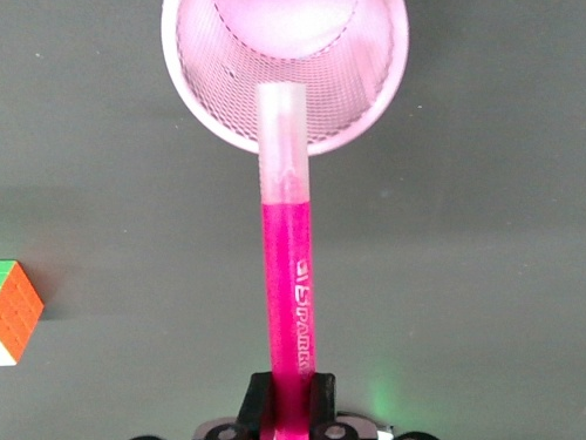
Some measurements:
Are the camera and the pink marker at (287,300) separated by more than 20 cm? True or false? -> False
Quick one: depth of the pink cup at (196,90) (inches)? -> The pink cup at (196,90) has a depth from the camera of 7.4 in.
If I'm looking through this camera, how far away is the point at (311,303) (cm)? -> The z-distance from the camera to the point at (311,303) is 14.9 cm.
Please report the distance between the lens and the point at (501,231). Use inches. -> The depth of the point at (501,231) is 14.3 in.
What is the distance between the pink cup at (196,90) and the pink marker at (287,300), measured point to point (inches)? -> The distance separating the pink cup at (196,90) and the pink marker at (287,300) is roughly 3.8 in.
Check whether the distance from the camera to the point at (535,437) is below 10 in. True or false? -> False
